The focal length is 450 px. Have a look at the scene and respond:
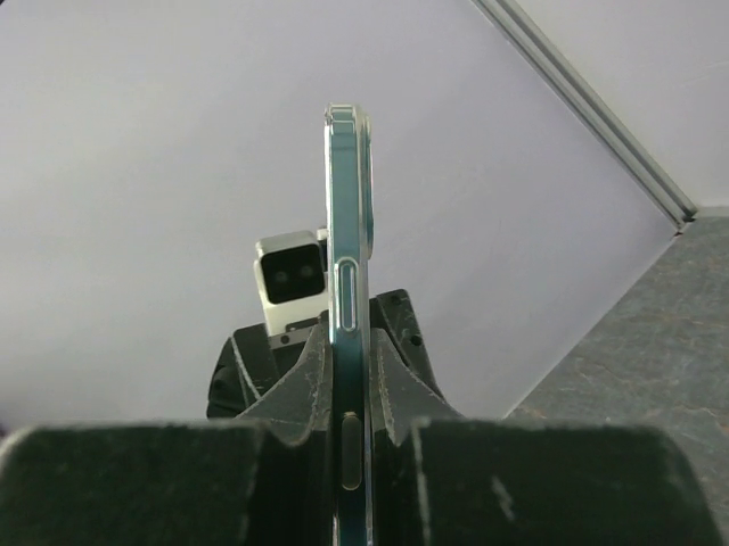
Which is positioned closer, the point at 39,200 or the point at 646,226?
the point at 39,200

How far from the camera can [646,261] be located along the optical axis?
0.717 meters

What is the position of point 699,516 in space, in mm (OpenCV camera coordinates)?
(23, 16, 30)

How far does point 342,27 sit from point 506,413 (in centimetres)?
63.5

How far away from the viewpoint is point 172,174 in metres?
0.640

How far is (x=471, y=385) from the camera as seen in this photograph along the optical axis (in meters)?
0.740

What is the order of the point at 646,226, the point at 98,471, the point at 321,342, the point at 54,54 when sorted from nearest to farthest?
the point at 98,471 < the point at 321,342 < the point at 54,54 < the point at 646,226

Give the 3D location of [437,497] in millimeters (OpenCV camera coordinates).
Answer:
(5, 16, 31)

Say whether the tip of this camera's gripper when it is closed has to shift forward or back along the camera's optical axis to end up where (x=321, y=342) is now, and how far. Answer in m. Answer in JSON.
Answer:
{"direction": "back", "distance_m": 0.026}

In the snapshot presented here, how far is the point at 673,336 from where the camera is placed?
53.3 centimetres

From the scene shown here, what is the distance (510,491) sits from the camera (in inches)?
1.20

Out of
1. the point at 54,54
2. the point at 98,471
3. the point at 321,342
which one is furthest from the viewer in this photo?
the point at 54,54

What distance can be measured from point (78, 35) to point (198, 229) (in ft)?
0.987

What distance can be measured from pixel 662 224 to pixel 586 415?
1.260ft

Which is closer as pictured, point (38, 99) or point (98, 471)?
point (98, 471)

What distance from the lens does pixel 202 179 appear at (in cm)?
64.5

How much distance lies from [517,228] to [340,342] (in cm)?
66.1

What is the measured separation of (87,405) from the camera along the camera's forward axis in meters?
0.677

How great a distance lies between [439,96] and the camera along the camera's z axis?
67.1 centimetres

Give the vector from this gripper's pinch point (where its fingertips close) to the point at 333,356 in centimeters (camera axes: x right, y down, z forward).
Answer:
(-0.5, -0.1, -4.0)

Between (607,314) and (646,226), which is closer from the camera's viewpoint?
(607,314)

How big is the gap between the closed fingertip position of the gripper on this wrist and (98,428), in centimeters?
11.7

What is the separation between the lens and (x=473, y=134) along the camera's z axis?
0.684 metres

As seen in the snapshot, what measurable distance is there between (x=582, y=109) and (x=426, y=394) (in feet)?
2.382

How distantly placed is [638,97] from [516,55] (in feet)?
0.599

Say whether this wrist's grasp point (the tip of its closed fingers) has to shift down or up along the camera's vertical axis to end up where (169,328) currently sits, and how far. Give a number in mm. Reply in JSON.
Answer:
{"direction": "down", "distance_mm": 62}

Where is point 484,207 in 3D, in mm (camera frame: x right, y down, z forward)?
(193, -105, 702)
